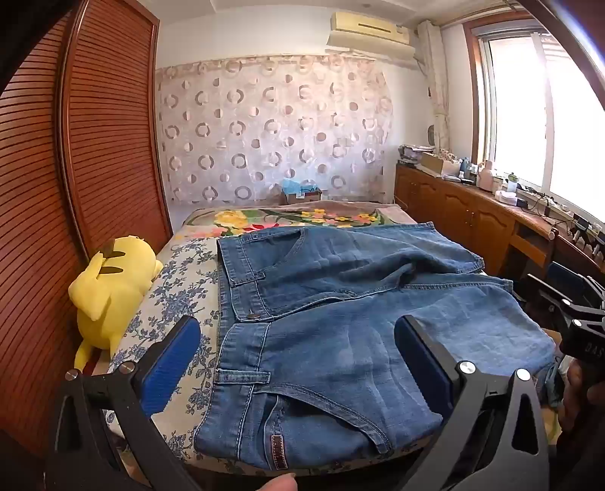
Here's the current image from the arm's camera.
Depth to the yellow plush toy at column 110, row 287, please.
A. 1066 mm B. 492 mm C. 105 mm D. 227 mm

B

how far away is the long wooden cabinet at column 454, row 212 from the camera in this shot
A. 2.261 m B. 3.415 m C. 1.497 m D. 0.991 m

C

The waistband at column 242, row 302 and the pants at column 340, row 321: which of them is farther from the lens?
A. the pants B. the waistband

B

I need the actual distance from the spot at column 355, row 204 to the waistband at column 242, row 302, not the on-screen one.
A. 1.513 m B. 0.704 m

A

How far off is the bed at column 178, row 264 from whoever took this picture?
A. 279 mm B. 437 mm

B

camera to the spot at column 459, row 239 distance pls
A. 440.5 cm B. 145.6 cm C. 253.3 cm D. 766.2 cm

B

